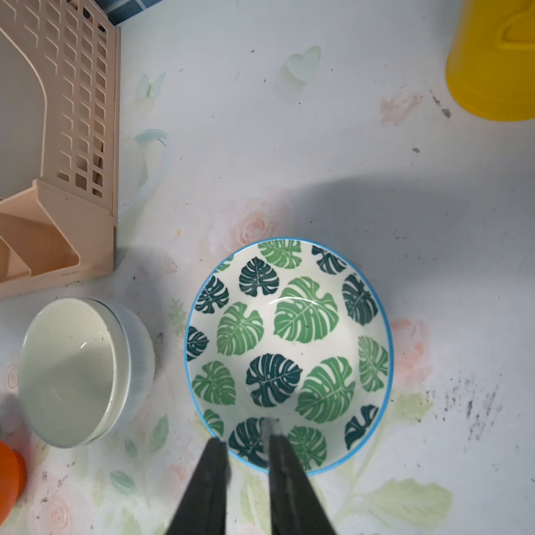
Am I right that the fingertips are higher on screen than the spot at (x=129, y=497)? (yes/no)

yes

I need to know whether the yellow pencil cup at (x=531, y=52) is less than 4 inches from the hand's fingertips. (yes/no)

no

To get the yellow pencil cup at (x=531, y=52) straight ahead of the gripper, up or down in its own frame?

up

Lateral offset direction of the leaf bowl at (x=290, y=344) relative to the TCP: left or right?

right

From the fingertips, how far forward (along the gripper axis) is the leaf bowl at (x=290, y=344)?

4.5 inches

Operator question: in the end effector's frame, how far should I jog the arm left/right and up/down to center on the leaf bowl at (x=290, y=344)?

1.4 inches to the right, 2.0 inches down

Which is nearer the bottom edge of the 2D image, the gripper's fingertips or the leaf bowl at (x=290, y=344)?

the gripper's fingertips

